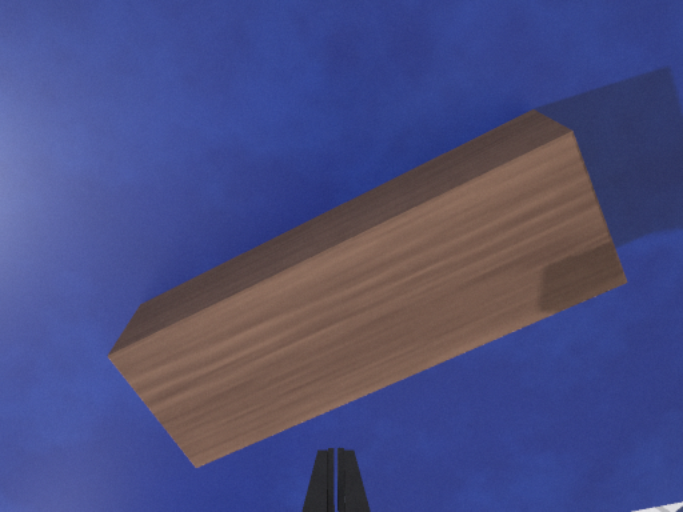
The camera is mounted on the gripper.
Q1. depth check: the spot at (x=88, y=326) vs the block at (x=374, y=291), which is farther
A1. the spot at (x=88, y=326)

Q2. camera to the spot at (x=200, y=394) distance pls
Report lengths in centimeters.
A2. around 21.6 cm

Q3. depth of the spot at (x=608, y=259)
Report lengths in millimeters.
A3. around 196 mm

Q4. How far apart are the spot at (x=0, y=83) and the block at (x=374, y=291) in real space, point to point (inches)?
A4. around 6.0 in

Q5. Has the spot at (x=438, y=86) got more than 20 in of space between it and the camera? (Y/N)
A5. N

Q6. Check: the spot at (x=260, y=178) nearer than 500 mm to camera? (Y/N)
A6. Y

